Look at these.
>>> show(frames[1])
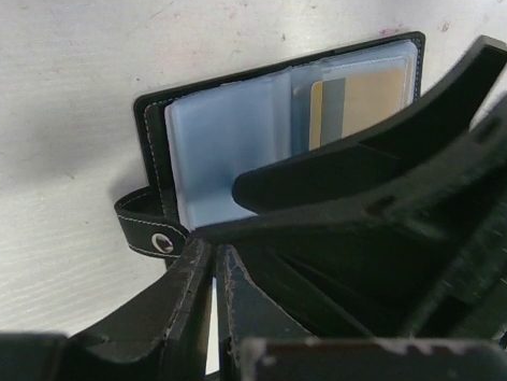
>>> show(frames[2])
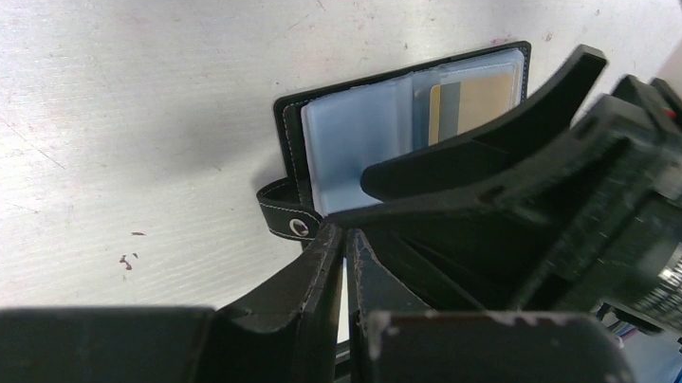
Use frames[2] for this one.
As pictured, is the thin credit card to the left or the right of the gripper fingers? Right.
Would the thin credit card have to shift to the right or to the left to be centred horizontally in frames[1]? Left.
